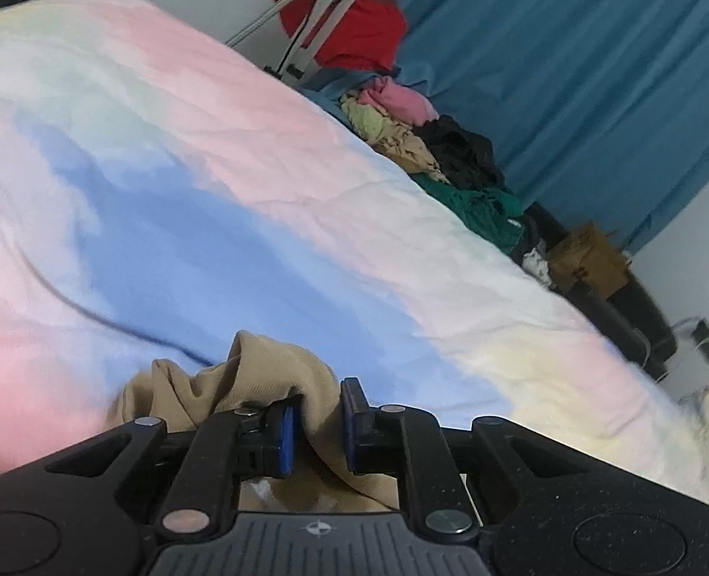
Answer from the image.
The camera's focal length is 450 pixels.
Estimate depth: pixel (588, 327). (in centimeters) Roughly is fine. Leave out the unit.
77
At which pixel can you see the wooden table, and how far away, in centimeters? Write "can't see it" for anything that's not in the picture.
can't see it
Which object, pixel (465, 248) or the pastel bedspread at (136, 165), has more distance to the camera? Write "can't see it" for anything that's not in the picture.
pixel (465, 248)
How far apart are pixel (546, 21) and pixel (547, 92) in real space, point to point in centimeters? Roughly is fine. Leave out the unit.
29
